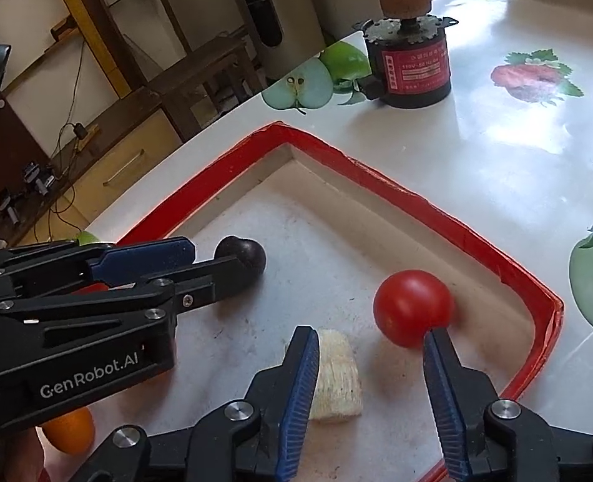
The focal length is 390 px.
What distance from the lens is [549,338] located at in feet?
0.358

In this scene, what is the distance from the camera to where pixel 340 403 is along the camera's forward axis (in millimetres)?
129

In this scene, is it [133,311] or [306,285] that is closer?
[133,311]

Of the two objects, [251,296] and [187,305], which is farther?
[251,296]

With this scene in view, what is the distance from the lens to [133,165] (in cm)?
161.8

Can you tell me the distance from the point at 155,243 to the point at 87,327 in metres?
0.095

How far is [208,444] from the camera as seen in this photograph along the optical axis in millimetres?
71

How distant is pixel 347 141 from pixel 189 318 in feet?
0.506

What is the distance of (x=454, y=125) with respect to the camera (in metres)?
0.232

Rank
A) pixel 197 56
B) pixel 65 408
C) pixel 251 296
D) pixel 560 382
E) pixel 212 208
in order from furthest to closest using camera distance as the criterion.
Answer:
pixel 197 56, pixel 212 208, pixel 251 296, pixel 560 382, pixel 65 408

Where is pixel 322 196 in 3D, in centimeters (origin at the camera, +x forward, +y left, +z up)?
(22.7, -1.5, 2.6)

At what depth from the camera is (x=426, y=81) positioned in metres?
0.239

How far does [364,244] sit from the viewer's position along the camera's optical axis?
7.72 inches

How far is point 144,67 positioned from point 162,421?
78.74 inches

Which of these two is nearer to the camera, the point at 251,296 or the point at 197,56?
the point at 251,296

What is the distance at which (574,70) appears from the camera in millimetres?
227

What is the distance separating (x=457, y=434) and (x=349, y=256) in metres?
0.130

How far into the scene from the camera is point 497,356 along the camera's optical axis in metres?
0.138

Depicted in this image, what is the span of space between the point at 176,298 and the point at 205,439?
0.079 metres

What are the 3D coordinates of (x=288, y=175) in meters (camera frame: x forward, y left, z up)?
(0.250, 0.006, 0.042)

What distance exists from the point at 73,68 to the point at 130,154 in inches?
24.57

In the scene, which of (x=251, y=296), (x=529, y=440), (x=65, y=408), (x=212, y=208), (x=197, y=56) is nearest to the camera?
(x=529, y=440)

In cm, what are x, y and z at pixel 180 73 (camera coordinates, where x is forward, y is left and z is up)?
(136.3, 47.9, 64.1)
